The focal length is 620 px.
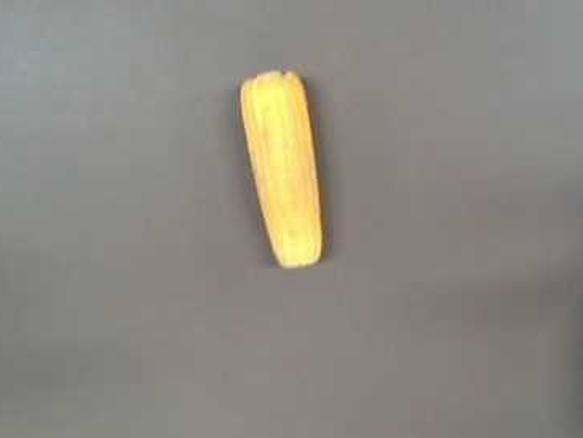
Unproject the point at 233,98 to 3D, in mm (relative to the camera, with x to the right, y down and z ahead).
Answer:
(-46, -99, 519)

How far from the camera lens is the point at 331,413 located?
57.1 cm

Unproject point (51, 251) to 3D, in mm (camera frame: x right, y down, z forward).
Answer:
(-207, 29, 553)

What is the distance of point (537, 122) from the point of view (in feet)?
1.671

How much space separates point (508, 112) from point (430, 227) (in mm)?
117

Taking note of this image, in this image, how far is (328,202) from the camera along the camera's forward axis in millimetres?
532

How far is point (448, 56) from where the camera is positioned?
50.3 cm

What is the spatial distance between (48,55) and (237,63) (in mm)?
152

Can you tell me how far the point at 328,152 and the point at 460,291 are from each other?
6.73 inches

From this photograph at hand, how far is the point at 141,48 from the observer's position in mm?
515

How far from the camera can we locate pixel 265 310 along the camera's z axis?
55.4 centimetres

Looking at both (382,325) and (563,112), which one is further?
(382,325)

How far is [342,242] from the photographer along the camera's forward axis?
53.9 cm

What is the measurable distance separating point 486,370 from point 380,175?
207 mm

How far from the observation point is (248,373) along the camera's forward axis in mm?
567

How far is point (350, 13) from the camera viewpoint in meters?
0.501

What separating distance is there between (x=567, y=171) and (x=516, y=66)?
0.101 m

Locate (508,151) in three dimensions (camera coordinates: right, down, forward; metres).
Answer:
(0.185, -0.058, 0.515)

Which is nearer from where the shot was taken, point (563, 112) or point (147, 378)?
point (563, 112)

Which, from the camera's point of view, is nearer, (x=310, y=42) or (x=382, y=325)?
(x=310, y=42)

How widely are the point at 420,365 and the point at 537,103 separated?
0.252m
